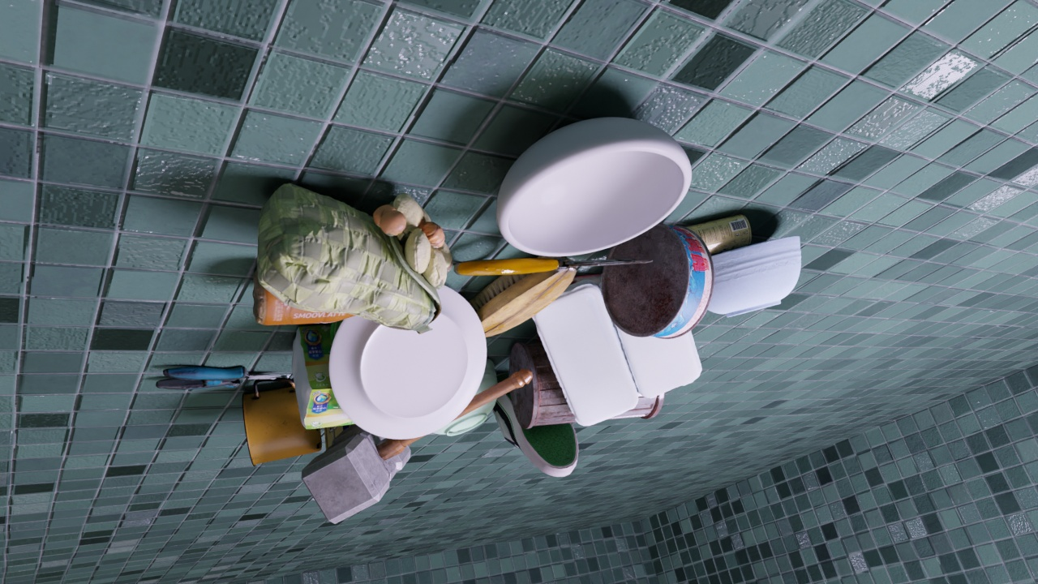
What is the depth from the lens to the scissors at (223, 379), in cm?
94.2
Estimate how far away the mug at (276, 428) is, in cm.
102.5
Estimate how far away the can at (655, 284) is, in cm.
83.5
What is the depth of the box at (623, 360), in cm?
96.0
